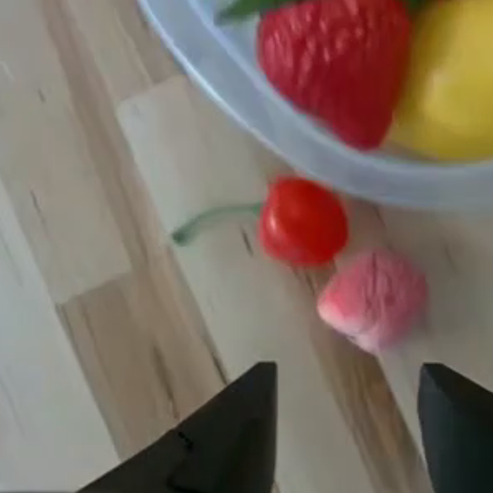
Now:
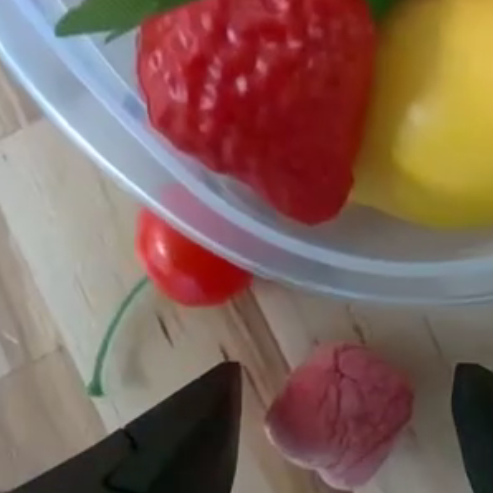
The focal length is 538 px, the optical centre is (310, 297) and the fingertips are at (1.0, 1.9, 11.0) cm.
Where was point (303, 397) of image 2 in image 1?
[348, 282]
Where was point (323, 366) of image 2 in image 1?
[364, 262]
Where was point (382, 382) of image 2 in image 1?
[406, 276]
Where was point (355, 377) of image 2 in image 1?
[387, 270]
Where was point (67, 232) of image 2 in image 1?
[178, 167]
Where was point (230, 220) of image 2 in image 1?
[316, 140]
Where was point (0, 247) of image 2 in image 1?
[127, 176]
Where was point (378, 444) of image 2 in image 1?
[400, 317]
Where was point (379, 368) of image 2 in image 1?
[403, 261]
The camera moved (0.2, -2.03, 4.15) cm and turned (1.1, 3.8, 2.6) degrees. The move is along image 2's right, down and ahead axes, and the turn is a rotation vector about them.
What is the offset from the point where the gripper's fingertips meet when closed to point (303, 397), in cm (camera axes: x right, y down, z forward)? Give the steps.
Same point in image 1: (348, 282)
Lens distortion: small
Corrected for the turn = (348, 282) rotated by (-1.1, -3.8, -2.6) degrees = (312, 291)
Parallax in y = 291 − 397 = -106 px
Pixels from centre = 291 − 297 = -6 px
Depth = (focal length × move down − pixels from centre × move ahead) ÷ parallax = (538 × (-2.03) − (-6) × 4.15) ÷ (-106) = (-1092.14 − (-24.9)) ÷ (-106) = -1067.24 ÷ (-106) = 10.1 cm
Right of the camera = (x − centre x) × depth ÷ focal length = (303 − 310) × 10.1 ÷ 538 = -0.1 cm
Down from the camera = (y − centre y) × depth ÷ focal length = (397 − 297) × 10.1 ÷ 538 = 1.9 cm
From the fingertips = (right, down, depth) − fingertips = (-0.1, 1.9, 10.1) − (1.0, 1.9, 11.0) = (-1.1, 0.0, -0.9) cm
Between the fingers? yes
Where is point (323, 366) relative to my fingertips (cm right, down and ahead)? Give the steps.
Same point in image 1: (364, 262)
Lens distortion: small
Corrected for the turn = (364, 262) rotated by (-1.1, -3.8, -2.6) degrees = (327, 271)
Parallax in y = 271 − 366 = -95 px
Pixels from centre = 271 − 297 = -26 px
Depth = (focal length × move down − pixels from centre × move ahead) ÷ parallax = (538 × (-2.03) − (-26) × 4.15) ÷ (-95) = (-1092.14 − (-107.9)) ÷ (-95) = -984.24 ÷ (-95) = 10.4 cm
Right of the camera = (x − centre x) × depth ÷ focal length = (323 − 310) × 10.4 ÷ 538 = 0.3 cm
Down from the camera = (y − centre y) × depth ÷ focal length = (366 − 297) × 10.4 ÷ 538 = 1.3 cm
From the fingertips = (right, down, depth) − fingertips = (0.3, 1.3, 10.4) − (1.0, 1.9, 11.0) = (-0.7, -0.6, -0.6) cm
Between the fingers? yes
